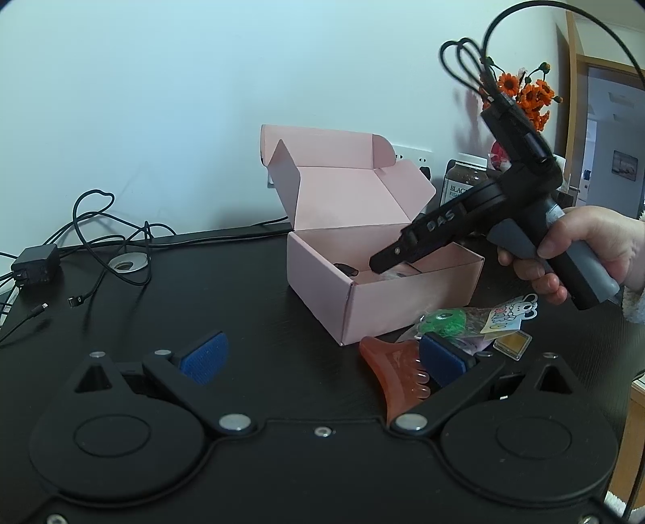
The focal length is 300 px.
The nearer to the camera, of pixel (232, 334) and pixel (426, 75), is pixel (232, 334).
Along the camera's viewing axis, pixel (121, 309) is 23.7 centimetres out.
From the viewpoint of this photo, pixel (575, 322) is 28.4 centimetres away.
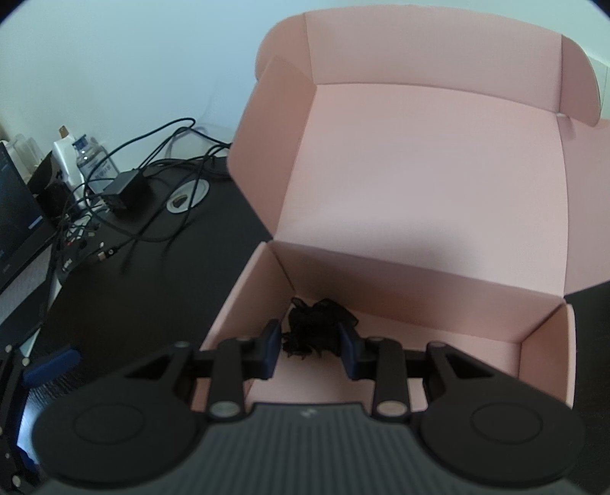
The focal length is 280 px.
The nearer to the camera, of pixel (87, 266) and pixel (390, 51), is pixel (390, 51).
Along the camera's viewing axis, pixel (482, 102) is 12.1 centimetres out.
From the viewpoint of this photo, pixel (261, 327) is 16.1 centimetres away.
